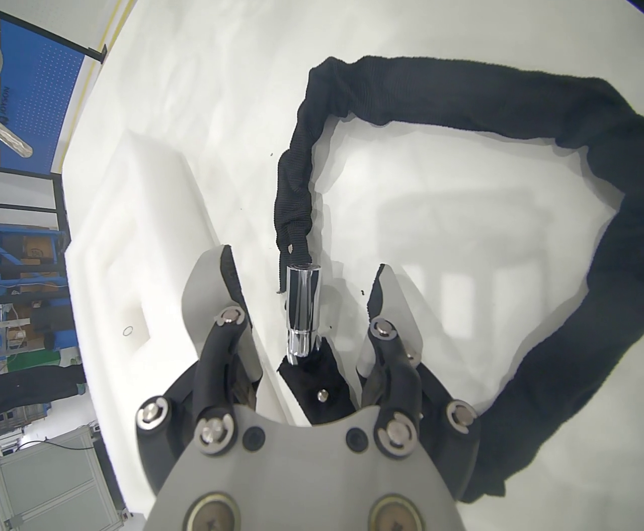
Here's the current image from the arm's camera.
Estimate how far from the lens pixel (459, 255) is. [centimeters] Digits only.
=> 11.6
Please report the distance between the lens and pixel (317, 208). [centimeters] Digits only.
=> 15.7
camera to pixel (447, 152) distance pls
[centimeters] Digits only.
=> 11.9
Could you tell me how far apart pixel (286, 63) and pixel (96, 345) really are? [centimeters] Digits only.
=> 33.3
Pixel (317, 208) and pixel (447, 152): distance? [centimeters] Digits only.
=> 7.7
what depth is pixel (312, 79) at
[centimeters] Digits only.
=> 12.6
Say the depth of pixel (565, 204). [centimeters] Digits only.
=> 9.5
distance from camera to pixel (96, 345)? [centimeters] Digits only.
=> 25.6
